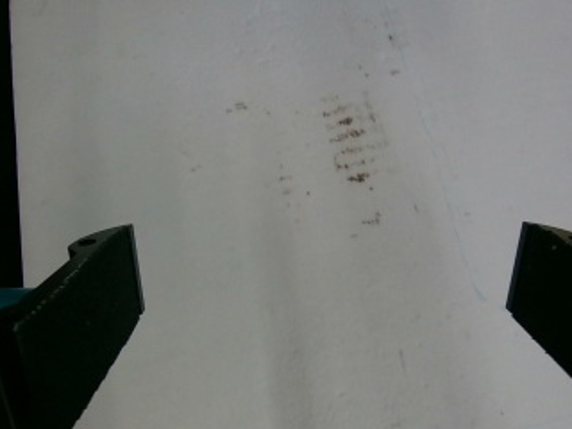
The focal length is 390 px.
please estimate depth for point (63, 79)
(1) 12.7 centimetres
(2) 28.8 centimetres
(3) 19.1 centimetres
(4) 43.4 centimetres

(2) 28.8 centimetres

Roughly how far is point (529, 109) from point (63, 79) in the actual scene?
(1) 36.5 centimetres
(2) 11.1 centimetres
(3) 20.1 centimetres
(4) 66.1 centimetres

(1) 36.5 centimetres

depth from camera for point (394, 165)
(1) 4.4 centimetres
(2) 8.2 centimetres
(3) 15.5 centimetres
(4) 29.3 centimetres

(4) 29.3 centimetres

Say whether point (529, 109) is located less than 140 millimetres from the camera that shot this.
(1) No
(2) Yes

(1) No

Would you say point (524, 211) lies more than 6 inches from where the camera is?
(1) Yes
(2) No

(1) Yes

